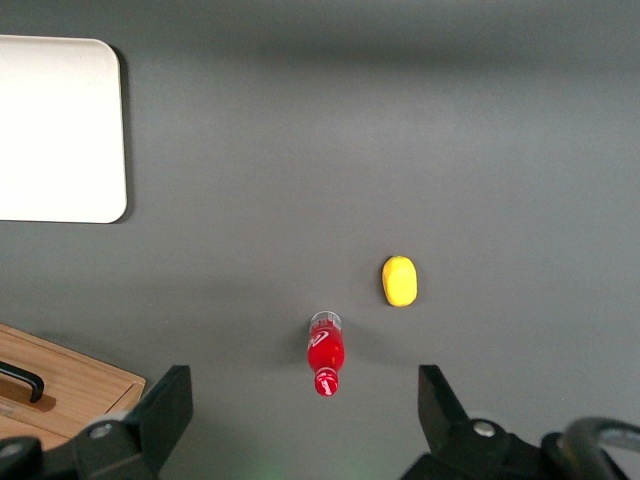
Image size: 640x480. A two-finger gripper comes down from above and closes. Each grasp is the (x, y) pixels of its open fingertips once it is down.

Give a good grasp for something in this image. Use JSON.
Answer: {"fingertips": [[302, 372], [349, 367]]}

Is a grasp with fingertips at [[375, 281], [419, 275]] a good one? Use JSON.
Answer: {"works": true}

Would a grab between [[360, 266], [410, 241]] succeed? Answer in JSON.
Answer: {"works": false, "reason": "slips"}

